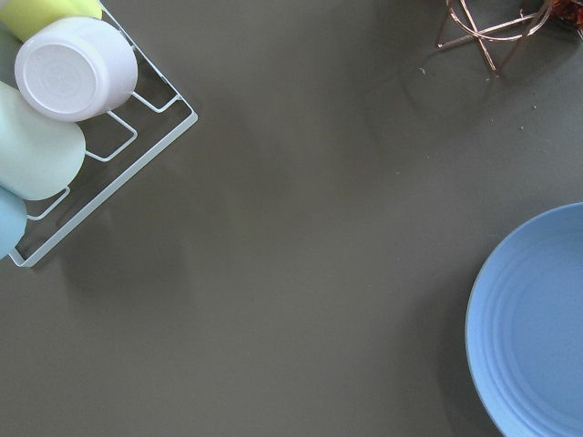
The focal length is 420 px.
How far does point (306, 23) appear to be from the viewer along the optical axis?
43.3 cm

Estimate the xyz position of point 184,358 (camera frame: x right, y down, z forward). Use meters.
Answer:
(-0.099, 0.127, 0.389)

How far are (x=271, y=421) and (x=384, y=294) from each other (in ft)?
0.494

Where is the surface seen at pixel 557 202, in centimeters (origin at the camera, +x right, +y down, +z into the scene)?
(23.8, -1.6, 37.7)

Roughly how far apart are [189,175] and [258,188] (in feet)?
0.232

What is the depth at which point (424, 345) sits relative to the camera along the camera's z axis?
1.209 ft

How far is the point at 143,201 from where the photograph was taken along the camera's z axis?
0.420 meters

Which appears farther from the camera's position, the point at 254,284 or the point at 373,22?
the point at 373,22

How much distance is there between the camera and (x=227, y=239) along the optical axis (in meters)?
0.404

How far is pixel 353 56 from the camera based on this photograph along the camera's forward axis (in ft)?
1.382

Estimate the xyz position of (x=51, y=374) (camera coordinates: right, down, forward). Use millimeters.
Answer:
(-228, 147, 401)

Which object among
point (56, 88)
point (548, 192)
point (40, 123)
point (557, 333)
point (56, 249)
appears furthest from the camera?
point (56, 249)

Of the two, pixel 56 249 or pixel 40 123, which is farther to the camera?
pixel 56 249

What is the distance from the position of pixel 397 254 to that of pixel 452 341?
88mm

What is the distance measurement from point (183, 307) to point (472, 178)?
0.293 meters

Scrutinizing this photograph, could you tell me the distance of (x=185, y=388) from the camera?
384 millimetres

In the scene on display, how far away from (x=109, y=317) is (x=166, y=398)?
94 mm

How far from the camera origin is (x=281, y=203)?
404mm

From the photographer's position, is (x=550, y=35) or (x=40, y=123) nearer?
(x=40, y=123)

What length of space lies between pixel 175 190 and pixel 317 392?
23.2 cm

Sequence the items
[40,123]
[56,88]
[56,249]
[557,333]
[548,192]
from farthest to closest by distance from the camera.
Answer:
[56,249]
[548,192]
[557,333]
[40,123]
[56,88]

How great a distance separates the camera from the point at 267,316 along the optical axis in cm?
38.7

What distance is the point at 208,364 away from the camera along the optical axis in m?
0.386
